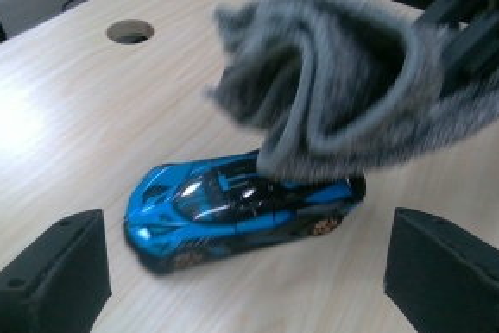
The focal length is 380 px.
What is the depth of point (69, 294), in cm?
7.2
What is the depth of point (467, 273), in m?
0.063
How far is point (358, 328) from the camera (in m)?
0.208
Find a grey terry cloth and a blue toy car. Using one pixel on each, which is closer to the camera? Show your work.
Grey terry cloth: at (334, 76), depth: about 15.0 cm
Blue toy car: at (209, 211), depth: about 21.9 cm
Depths: 15.0 < 21.9
Closer to the camera: grey terry cloth
